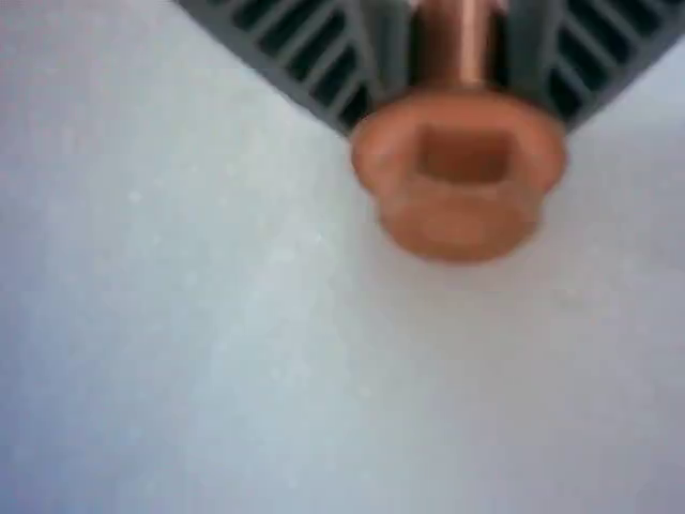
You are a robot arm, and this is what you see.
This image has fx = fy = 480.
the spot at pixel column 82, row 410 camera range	15.3 centimetres
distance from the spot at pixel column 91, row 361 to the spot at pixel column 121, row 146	6.7 centimetres
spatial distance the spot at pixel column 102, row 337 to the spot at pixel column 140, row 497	6.2 centimetres
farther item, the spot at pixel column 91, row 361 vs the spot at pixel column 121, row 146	the spot at pixel column 91, row 361
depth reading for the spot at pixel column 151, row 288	13.8 centimetres
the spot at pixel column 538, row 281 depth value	13.9 centimetres
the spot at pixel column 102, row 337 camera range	14.4 centimetres
